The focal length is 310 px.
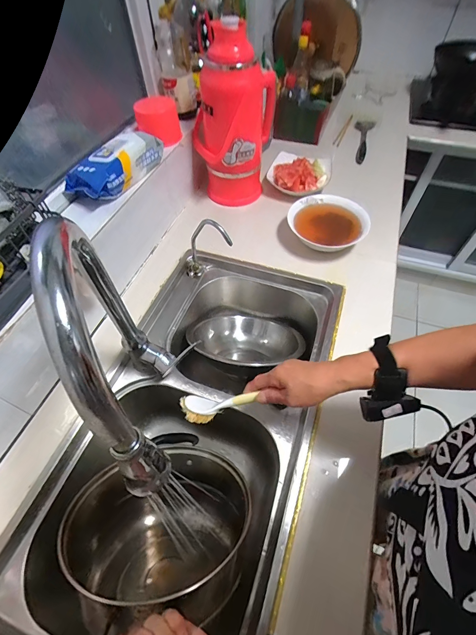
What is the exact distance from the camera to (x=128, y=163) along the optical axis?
0.64 m

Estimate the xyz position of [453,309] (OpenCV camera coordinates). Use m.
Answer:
(1.112, -0.041, 1.595)

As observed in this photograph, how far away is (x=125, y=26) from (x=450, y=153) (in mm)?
1132

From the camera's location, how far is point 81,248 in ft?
1.11

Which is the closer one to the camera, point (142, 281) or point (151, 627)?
point (151, 627)

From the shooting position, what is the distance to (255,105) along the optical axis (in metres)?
0.75

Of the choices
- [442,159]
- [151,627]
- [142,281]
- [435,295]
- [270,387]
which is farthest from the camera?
[435,295]

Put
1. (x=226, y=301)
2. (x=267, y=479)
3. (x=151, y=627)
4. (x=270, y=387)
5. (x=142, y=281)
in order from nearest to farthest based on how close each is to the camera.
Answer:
(x=151, y=627) → (x=270, y=387) → (x=267, y=479) → (x=142, y=281) → (x=226, y=301)

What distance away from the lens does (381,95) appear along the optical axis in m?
1.26

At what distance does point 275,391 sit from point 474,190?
135.3cm

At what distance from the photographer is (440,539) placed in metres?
0.26

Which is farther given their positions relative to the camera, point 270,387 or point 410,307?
point 410,307

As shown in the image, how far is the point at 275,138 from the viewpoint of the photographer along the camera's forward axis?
1.08 meters

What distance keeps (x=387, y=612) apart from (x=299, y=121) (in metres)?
1.30

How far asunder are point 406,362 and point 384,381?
0.03m

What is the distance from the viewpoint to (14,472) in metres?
0.51

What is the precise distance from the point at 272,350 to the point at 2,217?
59.1 cm

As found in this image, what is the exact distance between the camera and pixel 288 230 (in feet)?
2.50

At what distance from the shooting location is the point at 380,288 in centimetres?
85.9

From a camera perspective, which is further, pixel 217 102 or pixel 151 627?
pixel 217 102

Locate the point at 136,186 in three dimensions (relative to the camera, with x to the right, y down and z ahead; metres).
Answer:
(-0.226, -0.290, 0.683)

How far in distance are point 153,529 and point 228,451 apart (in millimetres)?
201

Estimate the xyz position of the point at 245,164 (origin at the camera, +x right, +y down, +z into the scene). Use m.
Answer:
(0.020, -0.399, 0.808)
